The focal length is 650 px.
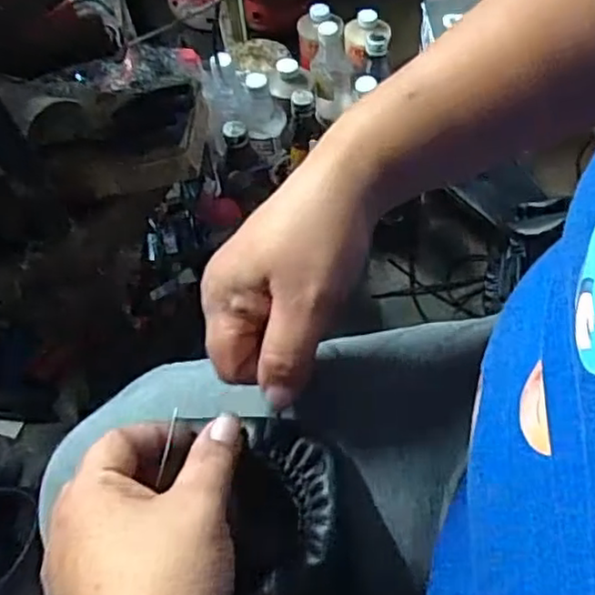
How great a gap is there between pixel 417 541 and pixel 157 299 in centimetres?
57.3

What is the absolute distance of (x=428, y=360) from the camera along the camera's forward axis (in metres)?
0.354

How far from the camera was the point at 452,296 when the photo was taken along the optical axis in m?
0.873

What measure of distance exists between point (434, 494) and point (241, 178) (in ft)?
1.848

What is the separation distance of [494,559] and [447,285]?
67.4 centimetres

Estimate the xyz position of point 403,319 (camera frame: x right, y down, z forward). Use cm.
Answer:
(14.4, 2.8, 86.9)

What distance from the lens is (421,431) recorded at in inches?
13.13

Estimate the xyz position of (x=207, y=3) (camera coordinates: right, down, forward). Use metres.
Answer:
(-0.160, -0.529, 1.145)

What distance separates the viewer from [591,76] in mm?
281

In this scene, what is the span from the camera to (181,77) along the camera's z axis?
2.265 feet

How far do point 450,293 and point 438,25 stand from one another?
36.9 cm

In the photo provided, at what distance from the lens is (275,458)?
0.324m

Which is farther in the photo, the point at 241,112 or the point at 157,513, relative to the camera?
the point at 241,112

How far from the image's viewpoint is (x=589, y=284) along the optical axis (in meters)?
0.176

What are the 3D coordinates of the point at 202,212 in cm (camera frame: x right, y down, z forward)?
(-11.7, -11.1, 84.7)

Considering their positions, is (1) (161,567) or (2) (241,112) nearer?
(1) (161,567)

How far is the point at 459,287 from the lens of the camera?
87.7 cm

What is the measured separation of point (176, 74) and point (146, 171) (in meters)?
0.159

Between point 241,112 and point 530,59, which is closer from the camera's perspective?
point 530,59

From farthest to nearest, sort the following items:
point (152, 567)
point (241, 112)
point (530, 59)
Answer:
point (241, 112)
point (530, 59)
point (152, 567)

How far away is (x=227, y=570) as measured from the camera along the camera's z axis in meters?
0.258

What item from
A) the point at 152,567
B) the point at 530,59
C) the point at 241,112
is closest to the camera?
the point at 152,567

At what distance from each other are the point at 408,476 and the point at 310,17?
2.656 feet
